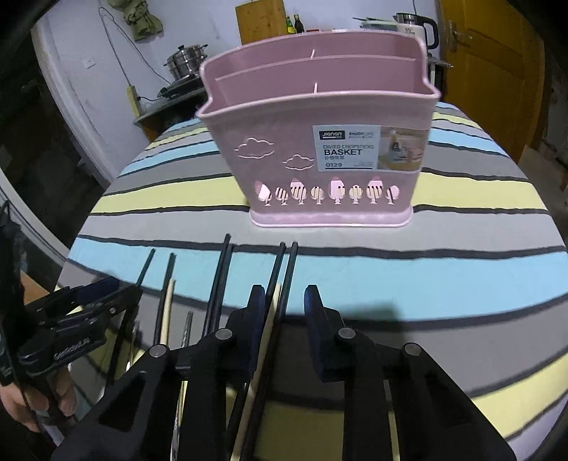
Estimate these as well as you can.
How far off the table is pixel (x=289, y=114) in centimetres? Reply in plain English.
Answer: Pixel (x=289, y=114) is 9.1 cm above the table.
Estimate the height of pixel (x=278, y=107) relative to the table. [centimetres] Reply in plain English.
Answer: Relative to the table, the height of pixel (x=278, y=107) is 9.6 cm.
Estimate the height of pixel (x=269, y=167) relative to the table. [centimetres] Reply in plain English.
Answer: Pixel (x=269, y=167) is 5.4 cm above the table.
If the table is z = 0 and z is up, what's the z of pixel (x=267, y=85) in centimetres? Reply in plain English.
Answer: Pixel (x=267, y=85) is 10.0 cm above the table.
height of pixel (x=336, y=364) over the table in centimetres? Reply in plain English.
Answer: Pixel (x=336, y=364) is 5.5 cm above the table.
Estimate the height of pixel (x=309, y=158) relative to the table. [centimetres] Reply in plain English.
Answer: Measured up from the table, pixel (x=309, y=158) is at 5.9 cm.
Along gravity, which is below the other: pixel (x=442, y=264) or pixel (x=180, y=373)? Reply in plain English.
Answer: Of pixel (x=442, y=264) and pixel (x=180, y=373), pixel (x=442, y=264) is lower.
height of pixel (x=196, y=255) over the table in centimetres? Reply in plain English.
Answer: Relative to the table, the height of pixel (x=196, y=255) is 0.0 cm.
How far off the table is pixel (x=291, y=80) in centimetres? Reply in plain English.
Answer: Measured up from the table, pixel (x=291, y=80) is at 10.0 cm.
